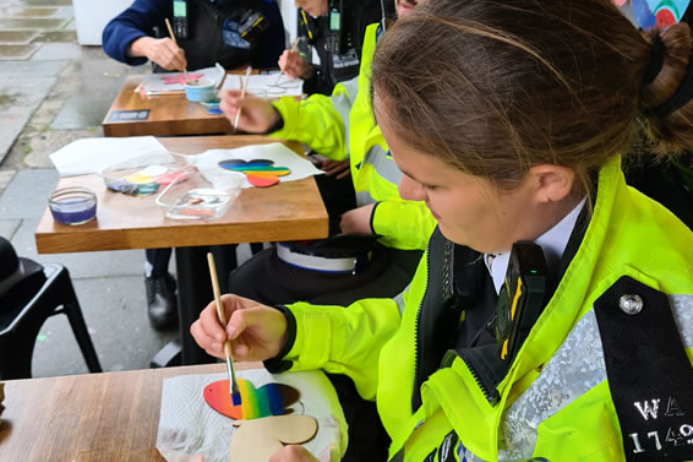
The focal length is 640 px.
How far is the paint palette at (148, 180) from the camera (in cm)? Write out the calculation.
Edges: (105, 184), (192, 171)
Physical size ≈ 26.7 cm
Size in the image = √((192 − 105)² + (184 − 171)²) = 88 px
Depth = focal length × physical size ÷ size in the image = 640 × 26.7 ÷ 88 = 194.2 cm
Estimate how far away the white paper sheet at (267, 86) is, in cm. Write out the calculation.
Edges: (223, 85), (302, 85)
Physical size ≈ 38.4 cm
Size in the image = 302 − 223 = 79 px
Depth = focal length × physical size ÷ size in the image = 640 × 38.4 ÷ 79 = 311.1 cm
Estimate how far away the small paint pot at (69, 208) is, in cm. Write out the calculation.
Edges: (48, 205), (97, 205)
Physical size ≈ 12.7 cm
Size in the image = 97 − 48 = 49 px
Depth = focal length × physical size ÷ size in the image = 640 × 12.7 ÷ 49 = 165.9 cm
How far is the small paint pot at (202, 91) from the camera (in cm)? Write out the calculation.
Edges: (183, 89), (217, 89)
Physical size ≈ 14.8 cm
Size in the image = 217 − 183 = 34 px
Depth = focal length × physical size ÷ size in the image = 640 × 14.8 ÷ 34 = 278.6 cm
